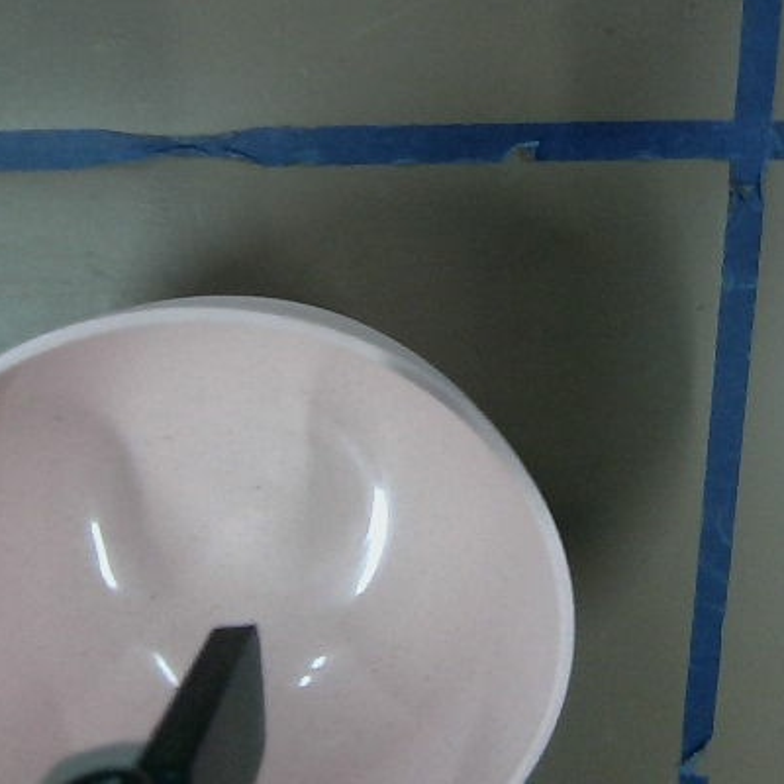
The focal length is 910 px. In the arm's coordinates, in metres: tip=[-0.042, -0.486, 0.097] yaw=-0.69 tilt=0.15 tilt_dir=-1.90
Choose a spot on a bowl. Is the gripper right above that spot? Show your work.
Bowl: at (157, 475)
Spot straight below the gripper: (491, 446)
Gap right in the image ≈ -0.091 m
Gap up in the image ≈ -0.005 m
Image right, in the arm's axes = (cos(yaw), sin(yaw)) = (cos(-0.69), sin(-0.69)) = (0.771, -0.637)
Image up, in the arm's axes = (-sin(yaw), cos(yaw)) = (0.637, 0.771)
Move = gap right × image right + gap up × image up = -0.091 × (0.771, -0.637) + (-0.005) × (0.637, 0.771) = (-0.073, 0.054) m
Target = tip + move = (-0.042, -0.486) + (-0.073, 0.054) = (-0.115, -0.432) m
Length of the move = √((-0.073)² + 0.054²) = 0.091 m
Lined up (within 0.02 m)? 0.091 ≥ 0.02, so no
